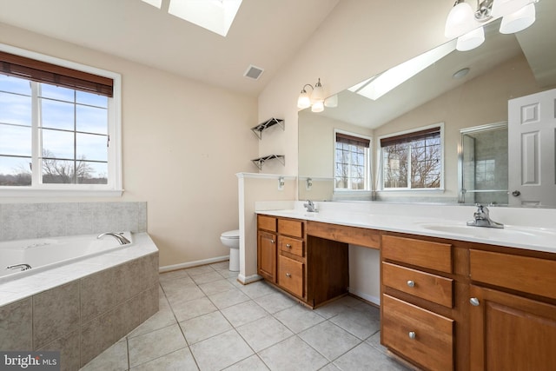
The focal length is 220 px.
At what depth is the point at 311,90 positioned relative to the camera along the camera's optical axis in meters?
2.50

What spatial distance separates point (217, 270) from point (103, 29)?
2828 millimetres

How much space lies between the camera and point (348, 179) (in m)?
2.13

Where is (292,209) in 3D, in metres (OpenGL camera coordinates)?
(0.17, -0.29, -2.64)

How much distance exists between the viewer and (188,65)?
106 inches

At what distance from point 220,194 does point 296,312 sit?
1.89 meters

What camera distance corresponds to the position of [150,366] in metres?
1.23

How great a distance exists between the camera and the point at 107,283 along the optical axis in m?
1.42

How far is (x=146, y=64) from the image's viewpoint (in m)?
2.60

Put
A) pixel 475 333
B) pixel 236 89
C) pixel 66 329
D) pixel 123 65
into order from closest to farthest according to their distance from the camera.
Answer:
pixel 475 333 < pixel 66 329 < pixel 123 65 < pixel 236 89

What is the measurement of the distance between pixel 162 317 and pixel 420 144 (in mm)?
2384

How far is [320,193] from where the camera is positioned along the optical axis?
2.41 m

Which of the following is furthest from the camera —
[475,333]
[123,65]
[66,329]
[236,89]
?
[236,89]

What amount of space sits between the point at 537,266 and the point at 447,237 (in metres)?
0.27

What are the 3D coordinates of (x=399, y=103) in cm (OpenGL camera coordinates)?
(96, 65, -173)

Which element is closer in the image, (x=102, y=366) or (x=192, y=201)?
(x=102, y=366)

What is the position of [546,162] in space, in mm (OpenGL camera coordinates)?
(1379, 116, -1123)

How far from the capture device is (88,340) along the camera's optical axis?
4.17ft

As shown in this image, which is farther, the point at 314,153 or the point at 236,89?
the point at 236,89

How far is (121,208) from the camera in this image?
2.45 meters

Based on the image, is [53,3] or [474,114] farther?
[53,3]

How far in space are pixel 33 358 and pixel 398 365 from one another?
1.85 metres

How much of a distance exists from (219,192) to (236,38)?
1.91 meters
